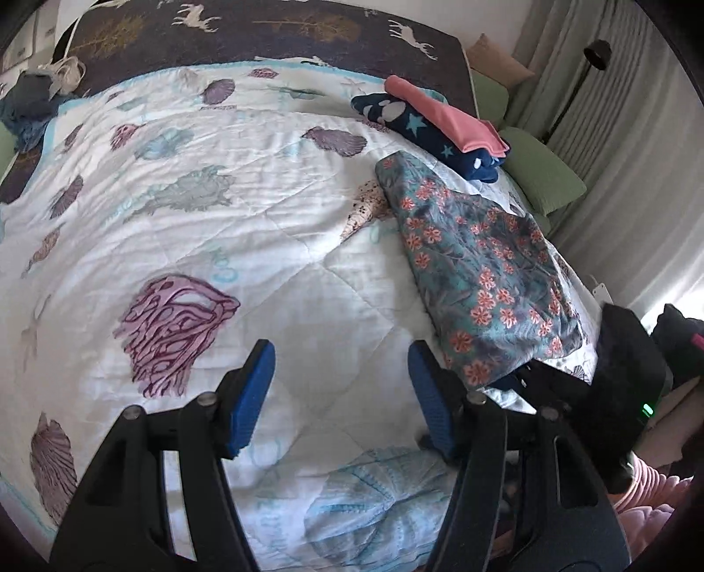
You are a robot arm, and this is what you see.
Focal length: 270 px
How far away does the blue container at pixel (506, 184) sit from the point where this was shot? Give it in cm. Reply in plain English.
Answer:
I can't see the blue container here.
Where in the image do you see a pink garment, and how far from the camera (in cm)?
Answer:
(445, 115), 42.4 cm
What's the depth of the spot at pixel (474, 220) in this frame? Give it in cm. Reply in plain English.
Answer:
That's 33.3 cm.
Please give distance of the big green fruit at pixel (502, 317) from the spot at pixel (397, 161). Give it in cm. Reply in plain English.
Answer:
I'd need a view that shows the big green fruit, and this one doesn't.
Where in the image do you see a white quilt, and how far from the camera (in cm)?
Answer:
(264, 247), 23.1 cm
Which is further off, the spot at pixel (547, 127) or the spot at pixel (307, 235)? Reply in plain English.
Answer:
The spot at pixel (547, 127) lies farther out.
